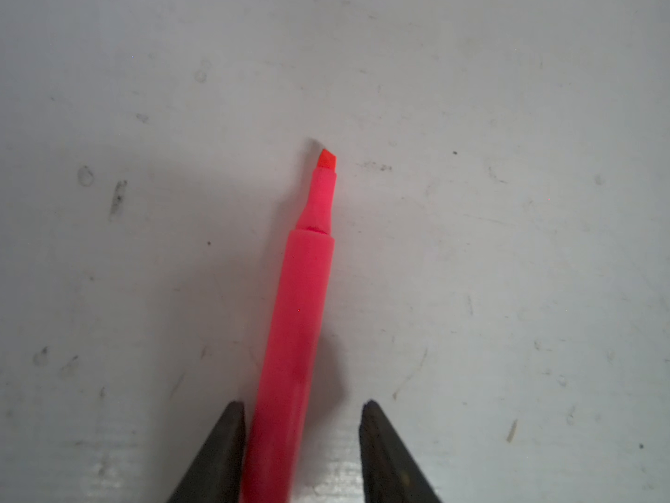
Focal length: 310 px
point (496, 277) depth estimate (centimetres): 12.8
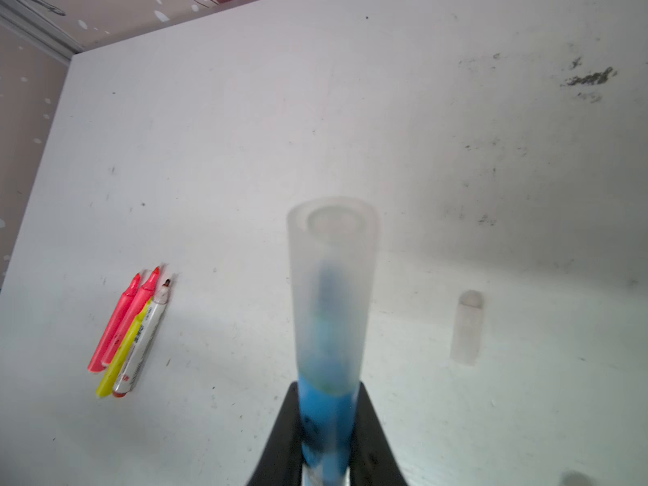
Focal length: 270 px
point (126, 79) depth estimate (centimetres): 43.1
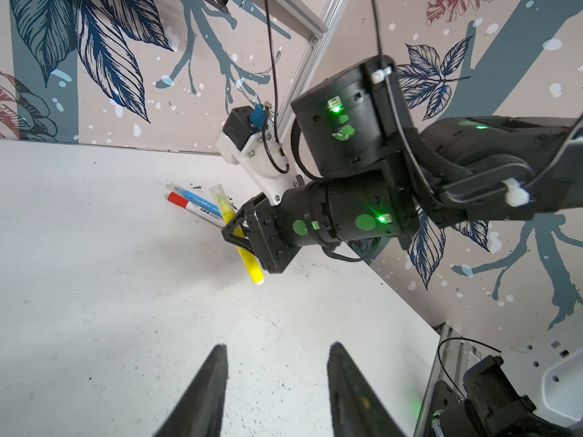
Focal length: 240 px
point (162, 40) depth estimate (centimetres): 49.9
